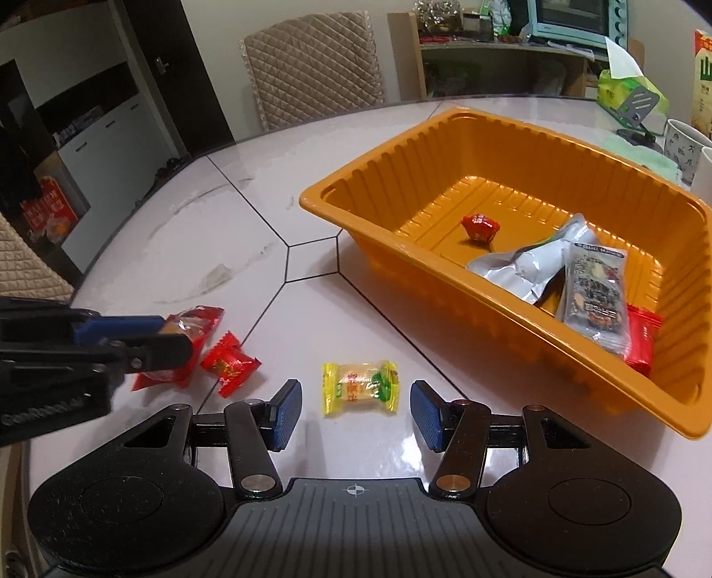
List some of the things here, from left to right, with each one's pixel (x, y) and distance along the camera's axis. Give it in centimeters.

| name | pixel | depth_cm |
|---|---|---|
| red snack packet | [197, 323] | 24.0 |
| red snack packet | [226, 360] | 20.5 |
| beige quilted chair | [310, 67] | 86.6 |
| yellow wrapped candy | [379, 382] | 18.3 |
| orange plastic basket | [404, 202] | 26.6 |
| red snack packet | [479, 227] | 23.2 |
| clear plastic snack packet | [593, 303] | 14.5 |

